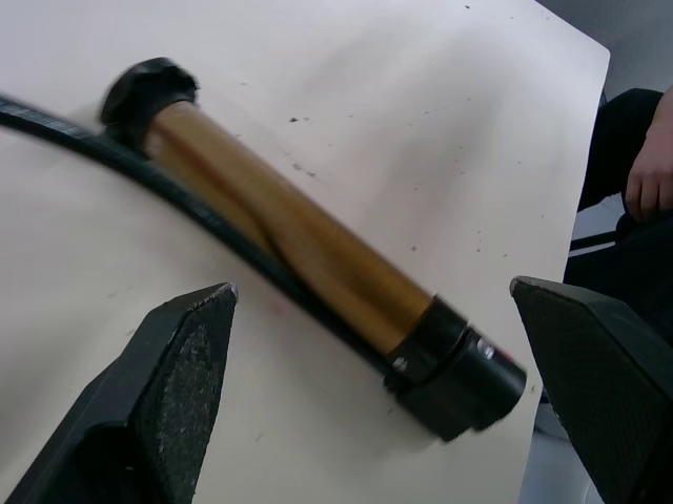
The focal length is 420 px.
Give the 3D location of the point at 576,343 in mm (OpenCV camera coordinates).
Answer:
(44, 17, 77)

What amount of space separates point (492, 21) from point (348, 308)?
39.4cm

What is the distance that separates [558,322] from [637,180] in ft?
2.527

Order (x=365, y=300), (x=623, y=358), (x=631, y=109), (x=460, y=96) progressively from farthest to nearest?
(x=631, y=109) > (x=460, y=96) > (x=365, y=300) > (x=623, y=358)

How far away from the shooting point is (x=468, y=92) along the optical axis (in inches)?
12.55

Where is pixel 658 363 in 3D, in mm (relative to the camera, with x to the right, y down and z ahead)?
(47, 17, 61)

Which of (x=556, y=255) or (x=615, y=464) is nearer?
(x=615, y=464)

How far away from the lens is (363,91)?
26.9cm

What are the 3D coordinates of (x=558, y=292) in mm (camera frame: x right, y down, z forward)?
(46, 8, 86)

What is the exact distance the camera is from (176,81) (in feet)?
0.551

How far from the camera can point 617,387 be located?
0.214 feet

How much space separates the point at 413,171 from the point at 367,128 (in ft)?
0.126

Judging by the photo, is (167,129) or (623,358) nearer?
(623,358)

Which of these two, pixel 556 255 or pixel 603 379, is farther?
pixel 556 255

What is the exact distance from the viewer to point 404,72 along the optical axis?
30.0 centimetres

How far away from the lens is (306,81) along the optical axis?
0.252m

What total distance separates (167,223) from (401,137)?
152 mm

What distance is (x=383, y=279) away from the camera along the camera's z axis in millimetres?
149

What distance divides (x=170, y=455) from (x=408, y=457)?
111 millimetres

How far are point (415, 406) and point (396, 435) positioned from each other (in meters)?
0.013

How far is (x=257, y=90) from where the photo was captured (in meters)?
0.231

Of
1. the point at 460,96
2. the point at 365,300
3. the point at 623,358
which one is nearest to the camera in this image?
the point at 623,358

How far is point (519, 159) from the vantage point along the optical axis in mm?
294
